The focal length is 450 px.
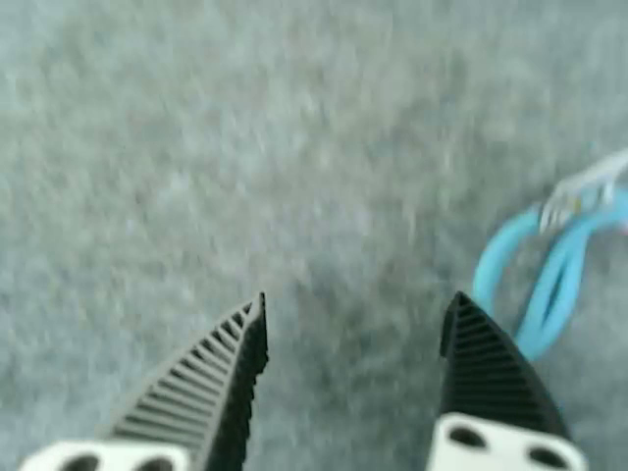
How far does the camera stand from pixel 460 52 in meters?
0.158

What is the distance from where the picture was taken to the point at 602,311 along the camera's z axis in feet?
0.458

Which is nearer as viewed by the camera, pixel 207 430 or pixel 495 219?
pixel 207 430

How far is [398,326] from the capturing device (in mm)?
142

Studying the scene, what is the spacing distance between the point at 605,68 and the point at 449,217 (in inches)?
3.04

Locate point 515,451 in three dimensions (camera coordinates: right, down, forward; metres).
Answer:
(0.034, 0.036, 0.073)

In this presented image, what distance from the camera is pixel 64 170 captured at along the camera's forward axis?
0.501 feet

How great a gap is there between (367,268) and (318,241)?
0.060 feet

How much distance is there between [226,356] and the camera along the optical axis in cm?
10.1

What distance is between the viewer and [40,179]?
15.2 cm

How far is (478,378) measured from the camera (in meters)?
0.093

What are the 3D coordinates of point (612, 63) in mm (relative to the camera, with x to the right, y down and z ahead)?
(107, -59, 155)

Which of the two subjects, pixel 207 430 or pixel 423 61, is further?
pixel 423 61

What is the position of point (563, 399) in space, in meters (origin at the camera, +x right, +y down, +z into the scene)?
(0.078, 0.051, 0.135)

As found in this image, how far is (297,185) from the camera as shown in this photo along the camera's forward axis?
15.0cm

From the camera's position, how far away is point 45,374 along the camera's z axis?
0.465 ft

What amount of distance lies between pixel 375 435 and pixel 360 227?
0.213ft

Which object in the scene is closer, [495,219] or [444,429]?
[444,429]

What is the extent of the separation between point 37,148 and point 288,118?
8.7 cm

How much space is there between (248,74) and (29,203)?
0.087 m

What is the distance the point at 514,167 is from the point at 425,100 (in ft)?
0.123
